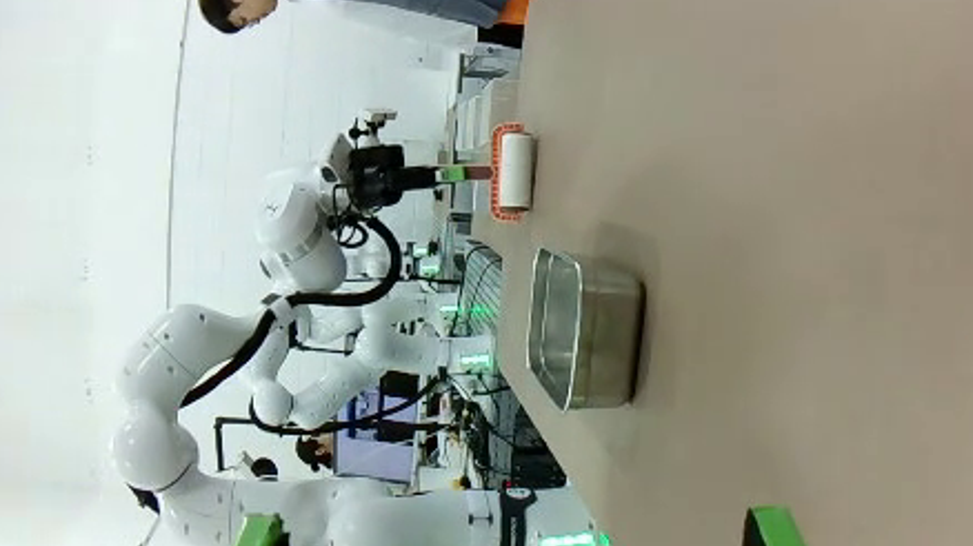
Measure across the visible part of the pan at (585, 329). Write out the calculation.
Physical size ≈ 11.9 cm
Edge pixels: (577, 408), (592, 258)
Apparent size = √((592 − 577)² + (408 − 258)²) = 151 px
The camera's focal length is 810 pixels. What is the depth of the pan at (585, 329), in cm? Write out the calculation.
Depth = focal length × physical size / apparent size = 810 × 11.9 / 151 = 63.8 cm
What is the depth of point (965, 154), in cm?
28.5
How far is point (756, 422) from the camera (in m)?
0.446
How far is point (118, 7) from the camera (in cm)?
420.0
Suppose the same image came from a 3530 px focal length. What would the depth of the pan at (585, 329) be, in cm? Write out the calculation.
Depth = focal length × physical size / apparent size = 3530 × 11.9 / 151 = 278.2 cm
